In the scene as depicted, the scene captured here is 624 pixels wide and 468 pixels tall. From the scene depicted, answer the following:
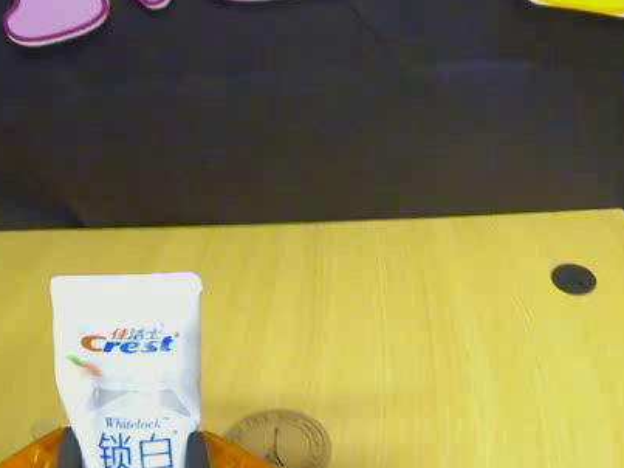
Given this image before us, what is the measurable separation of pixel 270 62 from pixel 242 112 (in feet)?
0.240

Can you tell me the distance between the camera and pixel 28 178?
22.28 inches

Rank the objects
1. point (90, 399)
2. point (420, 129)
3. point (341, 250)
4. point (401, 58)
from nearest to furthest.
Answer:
point (90, 399)
point (401, 58)
point (420, 129)
point (341, 250)

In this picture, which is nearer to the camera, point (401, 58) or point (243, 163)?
point (401, 58)

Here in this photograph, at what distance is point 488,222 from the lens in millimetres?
627

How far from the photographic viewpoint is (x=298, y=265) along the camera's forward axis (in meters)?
0.595

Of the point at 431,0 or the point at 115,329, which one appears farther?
the point at 431,0

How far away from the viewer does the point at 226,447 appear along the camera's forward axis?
132mm

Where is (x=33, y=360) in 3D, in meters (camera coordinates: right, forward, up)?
(-0.283, 0.448, -0.157)

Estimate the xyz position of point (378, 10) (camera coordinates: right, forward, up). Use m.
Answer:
(0.080, 0.434, 0.234)

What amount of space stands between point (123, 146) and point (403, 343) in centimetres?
39.6

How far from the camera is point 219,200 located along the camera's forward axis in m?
0.619

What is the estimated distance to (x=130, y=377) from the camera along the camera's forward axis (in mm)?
125

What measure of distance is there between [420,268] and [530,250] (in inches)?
5.74

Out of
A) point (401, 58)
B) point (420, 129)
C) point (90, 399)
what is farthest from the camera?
point (420, 129)

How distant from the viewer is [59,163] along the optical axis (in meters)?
0.554

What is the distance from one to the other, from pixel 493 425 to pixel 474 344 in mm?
101

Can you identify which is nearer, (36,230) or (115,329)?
(115,329)

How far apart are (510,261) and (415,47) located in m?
0.284

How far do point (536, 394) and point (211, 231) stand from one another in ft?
1.556

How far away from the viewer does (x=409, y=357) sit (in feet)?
1.484

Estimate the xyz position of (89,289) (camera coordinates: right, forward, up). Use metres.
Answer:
(-0.061, 0.126, -0.018)

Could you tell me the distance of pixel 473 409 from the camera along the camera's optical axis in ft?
1.283
